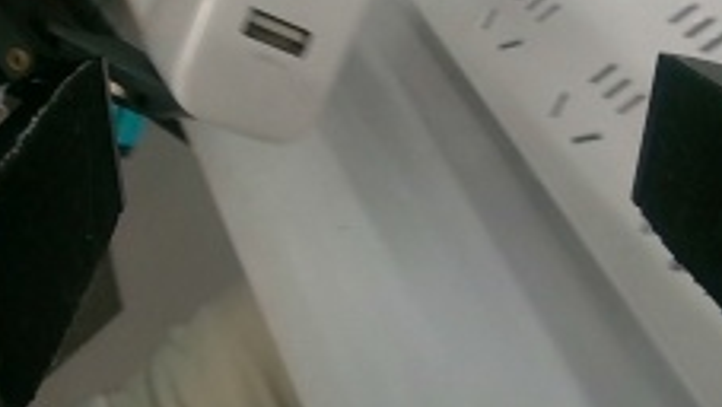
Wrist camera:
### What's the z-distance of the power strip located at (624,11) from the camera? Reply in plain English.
Measured from the camera, the power strip located at (624,11) is 0.193 m away.

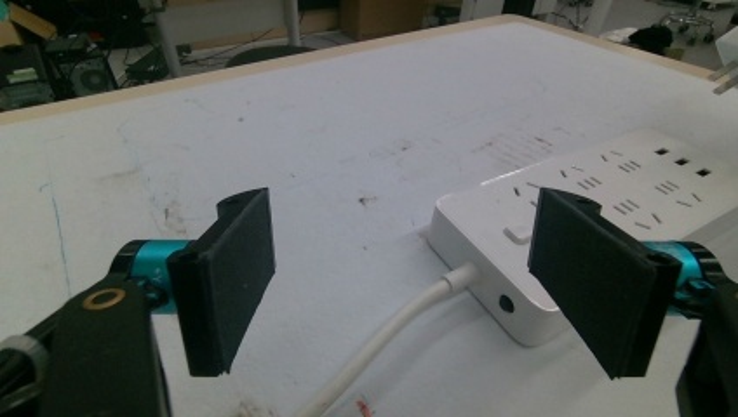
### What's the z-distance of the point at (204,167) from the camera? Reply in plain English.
Measured from the camera, the point at (204,167) is 0.282 m away.

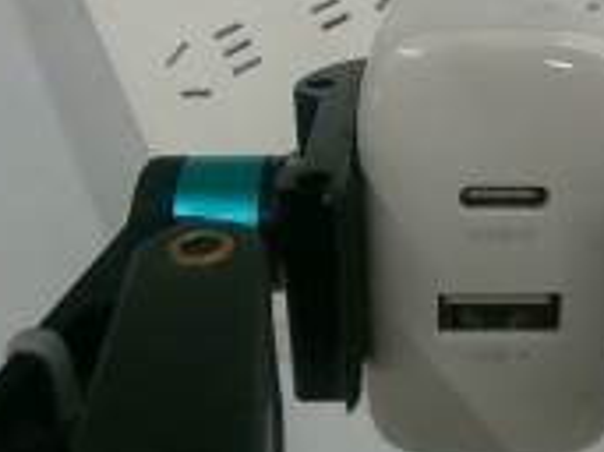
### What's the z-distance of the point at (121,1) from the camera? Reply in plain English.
Measured from the camera, the point at (121,1) is 0.212 m away.

